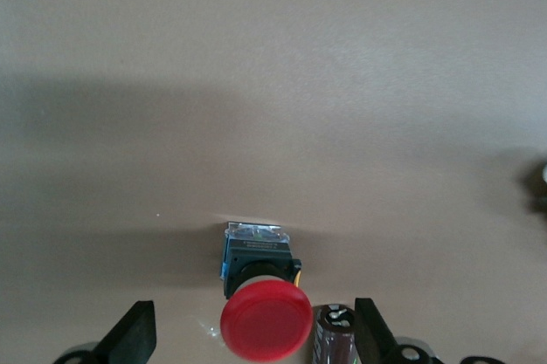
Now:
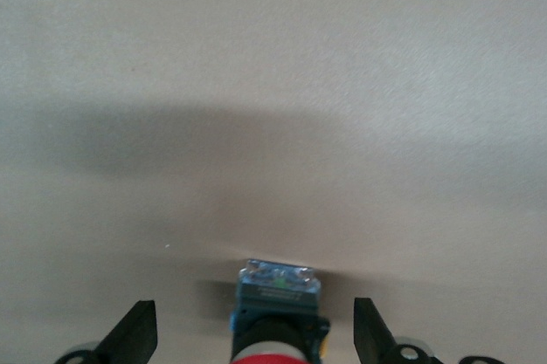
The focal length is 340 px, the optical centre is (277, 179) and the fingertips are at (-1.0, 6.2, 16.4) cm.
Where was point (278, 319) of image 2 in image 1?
[263, 262]
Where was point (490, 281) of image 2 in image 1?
[412, 228]
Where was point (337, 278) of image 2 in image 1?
[301, 232]
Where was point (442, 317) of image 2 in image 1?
[378, 257]
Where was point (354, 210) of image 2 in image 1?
[312, 178]
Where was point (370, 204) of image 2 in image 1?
[325, 172]
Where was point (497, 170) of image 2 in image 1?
[418, 143]
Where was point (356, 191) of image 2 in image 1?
[314, 162]
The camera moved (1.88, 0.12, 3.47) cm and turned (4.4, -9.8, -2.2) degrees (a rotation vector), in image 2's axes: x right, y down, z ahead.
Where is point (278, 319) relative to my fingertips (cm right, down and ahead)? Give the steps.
Match in image 1: (263, 262)
Lens distortion: small
With the camera's turn undone = (263, 262) rotated by (-4.4, 9.8, 2.2) degrees = (318, 291)
Disparity in x = 318 − 278 = 40 px
Pixels from centre = 318 − 277 = 41 px
Depth = (focal length × move right − pixels from centre × move ahead) / disparity = (340 × 1.88 − 41 × 3.47) / 40 = (639.2 − 142.27) / 40 = 496.93 / 40 = 12.4 cm
Right of the camera = (x − centre x) × depth / focal length = (278 − 277) × 12.4 / 340 = 0.0 cm
Down from the camera = (y − centre y) × depth / focal length = (319 − 179) × 12.4 / 340 = 5.1 cm
Offset = (right, down, depth) − fingertips = (0.0, 5.1, 12.4) − (-1.0, 6.2, 16.4) = (1.0, -1.1, -4.0) cm
If I closed now, would that point be between the fingertips? maybe
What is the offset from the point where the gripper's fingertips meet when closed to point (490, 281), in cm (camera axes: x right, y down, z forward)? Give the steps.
Match in image 1: (412, 228)
Lens distortion: small, but the parallax is too slight for a reliable depth
Depth by eye ≈ 16.8 cm
Right of the camera = (x − centre x) × depth / focal length = (490 − 277) × 16.8 / 340 = 10.5 cm
Down from the camera = (y − centre y) × depth / focal length = (281 − 179) × 16.8 / 340 = 5.0 cm
Offset = (right, down, depth) − fingertips = (10.5, 5.0, 16.8) − (-1.0, 6.2, 16.4) = (11.5, -1.2, 0.4) cm
If I closed now, would that point be between the fingertips? no
